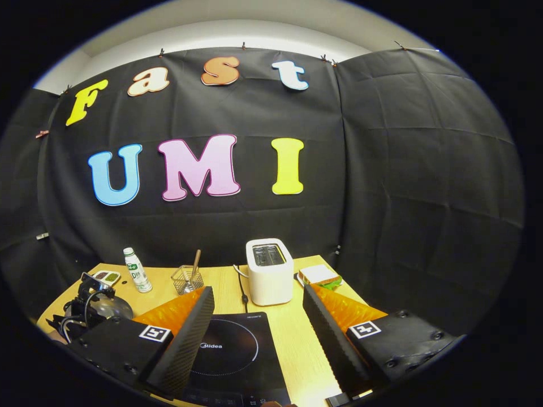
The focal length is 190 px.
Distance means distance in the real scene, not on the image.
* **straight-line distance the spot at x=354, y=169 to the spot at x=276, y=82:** 69.3 cm
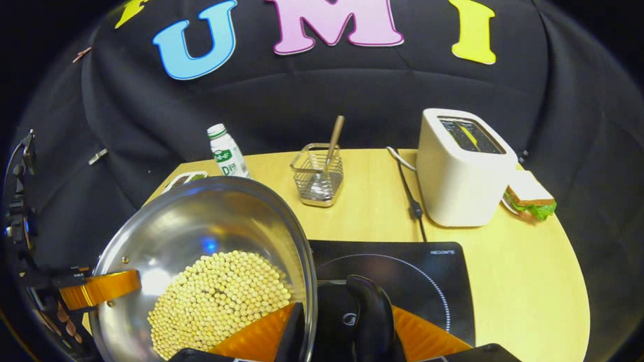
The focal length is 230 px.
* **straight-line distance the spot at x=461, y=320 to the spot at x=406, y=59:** 69.5 cm
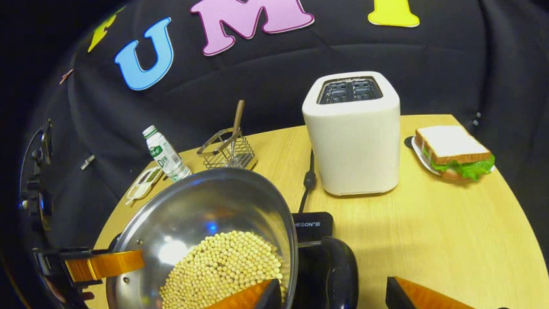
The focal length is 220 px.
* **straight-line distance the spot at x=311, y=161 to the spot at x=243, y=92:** 42.8 cm
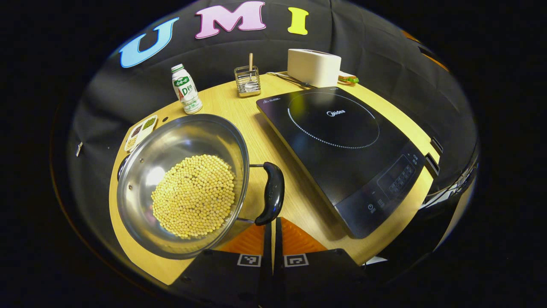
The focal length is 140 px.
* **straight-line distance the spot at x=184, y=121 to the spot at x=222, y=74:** 50.8 cm
